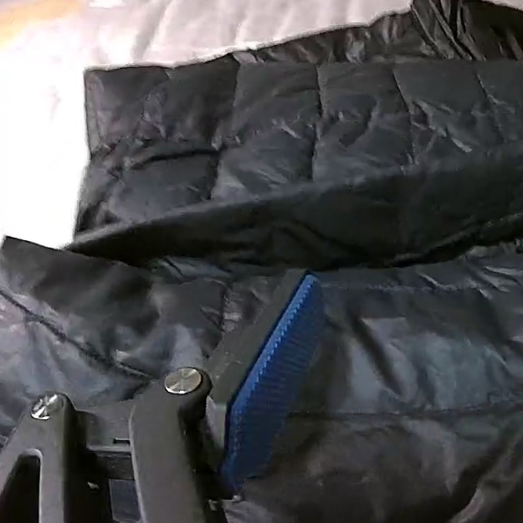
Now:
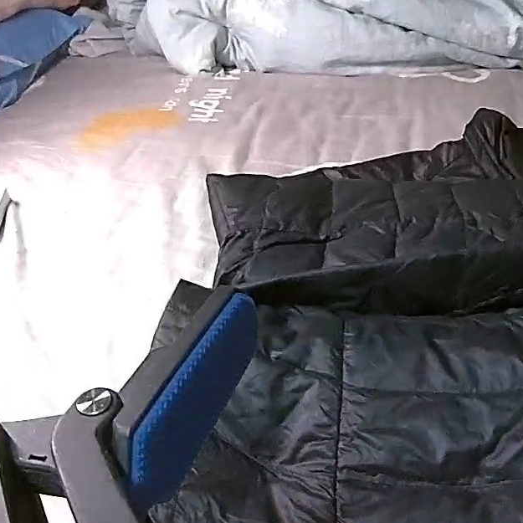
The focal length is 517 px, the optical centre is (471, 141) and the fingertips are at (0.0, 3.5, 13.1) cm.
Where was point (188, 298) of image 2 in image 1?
[13, 264]
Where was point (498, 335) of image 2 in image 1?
[462, 305]
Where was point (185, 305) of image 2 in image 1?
[5, 276]
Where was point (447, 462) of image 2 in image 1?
out of view
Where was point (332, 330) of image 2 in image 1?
[208, 308]
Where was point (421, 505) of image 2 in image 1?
out of view
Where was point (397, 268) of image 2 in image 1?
[308, 199]
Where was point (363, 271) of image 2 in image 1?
[261, 206]
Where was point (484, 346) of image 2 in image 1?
[441, 330]
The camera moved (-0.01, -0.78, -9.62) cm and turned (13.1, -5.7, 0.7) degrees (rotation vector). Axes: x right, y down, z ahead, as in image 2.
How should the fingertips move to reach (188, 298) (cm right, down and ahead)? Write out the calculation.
Match in image 1: (13, 264)
Lens distortion: too large to triangulate
Estimated depth ≈ 21.3 cm
Right of the camera ≈ -13.6 cm
Down from the camera ≈ 7.6 cm
From the fingertips = (right, down, depth) − fingertips = (-13.6, 7.6, 21.3) − (0.0, 3.5, 13.1) = (-13.6, 4.1, 8.2) cm
Between the fingers? no
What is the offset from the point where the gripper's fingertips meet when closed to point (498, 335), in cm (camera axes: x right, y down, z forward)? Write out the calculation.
Match in image 1: (462, 305)
Lens distortion: small
Corrected for the turn = (462, 305) rotated by (-13.1, 5.7, -0.7) degrees = (519, 449)
Parallax in y = 449 − 335 = 114 px
Pixels from centre = 449 − 141 = 308 px
Depth = (focal length × move down − pixels from centre × move ahead) / parallax = (517 × (-0.78) − 308 × (-9.62)) / 114 = (-403.26 − (-2962.96)) / 114 = 2559.7 / 114 = 22.5 cm
Right of the camera ≈ 1.2 cm
Down from the camera ≈ 8.9 cm
From the fingertips = (right, down, depth) − fingertips = (1.2, 8.9, 22.5) − (0.0, 3.5, 13.1) = (1.2, 5.4, 9.4) cm
Between the fingers? no
